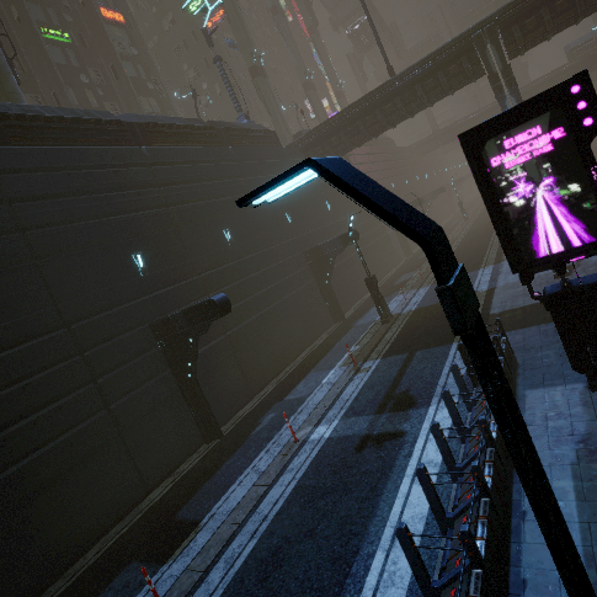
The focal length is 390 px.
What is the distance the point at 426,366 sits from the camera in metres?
13.2

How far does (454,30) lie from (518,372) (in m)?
66.3

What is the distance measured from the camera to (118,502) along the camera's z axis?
1212 centimetres

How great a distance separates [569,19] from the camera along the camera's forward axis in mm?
19570

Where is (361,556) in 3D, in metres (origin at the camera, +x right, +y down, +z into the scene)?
(1.07, 4.41, 6.98)

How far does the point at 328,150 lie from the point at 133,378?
20254 mm

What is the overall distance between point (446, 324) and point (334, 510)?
9986 mm

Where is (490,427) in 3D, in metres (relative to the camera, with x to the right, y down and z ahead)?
(3.59, 2.40, 7.58)

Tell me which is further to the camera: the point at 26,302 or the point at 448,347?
the point at 448,347

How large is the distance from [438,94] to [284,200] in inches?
438

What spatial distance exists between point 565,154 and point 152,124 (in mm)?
16553

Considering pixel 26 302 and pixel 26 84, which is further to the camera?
pixel 26 84

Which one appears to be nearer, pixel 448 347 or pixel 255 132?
pixel 448 347

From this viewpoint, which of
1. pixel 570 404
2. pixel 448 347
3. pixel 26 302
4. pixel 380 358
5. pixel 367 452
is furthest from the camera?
pixel 380 358

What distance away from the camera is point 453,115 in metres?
75.6

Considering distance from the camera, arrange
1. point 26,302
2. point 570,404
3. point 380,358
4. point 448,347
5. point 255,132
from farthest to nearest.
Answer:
1. point 255,132
2. point 380,358
3. point 448,347
4. point 26,302
5. point 570,404

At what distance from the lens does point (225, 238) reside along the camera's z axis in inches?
759

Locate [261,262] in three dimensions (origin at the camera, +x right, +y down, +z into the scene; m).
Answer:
(-1.95, -1.92, 20.66)

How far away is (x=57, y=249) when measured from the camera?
1239 centimetres

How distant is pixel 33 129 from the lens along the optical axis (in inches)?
531

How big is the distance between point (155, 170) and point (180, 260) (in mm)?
4032

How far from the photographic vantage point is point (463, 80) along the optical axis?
2251 centimetres

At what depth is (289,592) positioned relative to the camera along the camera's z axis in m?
6.90
